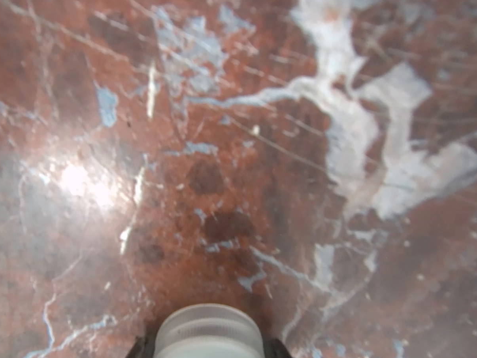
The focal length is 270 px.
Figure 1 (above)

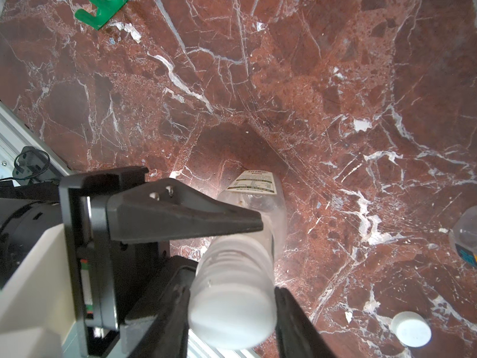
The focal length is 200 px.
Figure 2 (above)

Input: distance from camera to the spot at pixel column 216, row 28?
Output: 27.0 centimeters.
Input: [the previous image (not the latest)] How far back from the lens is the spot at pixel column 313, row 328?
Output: 9.8 centimeters.
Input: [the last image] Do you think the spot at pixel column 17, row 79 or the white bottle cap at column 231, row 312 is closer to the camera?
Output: The white bottle cap at column 231, row 312.
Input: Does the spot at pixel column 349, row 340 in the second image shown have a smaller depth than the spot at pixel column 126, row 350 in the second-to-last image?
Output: Nope.
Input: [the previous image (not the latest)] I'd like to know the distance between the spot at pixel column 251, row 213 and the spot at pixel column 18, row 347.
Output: 9.9 centimeters.
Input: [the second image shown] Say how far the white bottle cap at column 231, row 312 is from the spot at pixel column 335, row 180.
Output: 23.4 centimeters.
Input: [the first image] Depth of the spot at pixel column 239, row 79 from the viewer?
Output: 6.6 centimeters.
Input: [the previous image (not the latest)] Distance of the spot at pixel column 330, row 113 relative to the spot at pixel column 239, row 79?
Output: 2.4 centimeters.
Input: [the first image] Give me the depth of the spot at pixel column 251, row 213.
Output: 7.9 centimeters.
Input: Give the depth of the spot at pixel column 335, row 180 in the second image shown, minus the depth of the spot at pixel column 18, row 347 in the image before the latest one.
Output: 18.4 centimeters.
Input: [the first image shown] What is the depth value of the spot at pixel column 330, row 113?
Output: 7.2 centimeters.
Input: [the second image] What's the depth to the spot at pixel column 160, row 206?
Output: 10.5 centimeters.
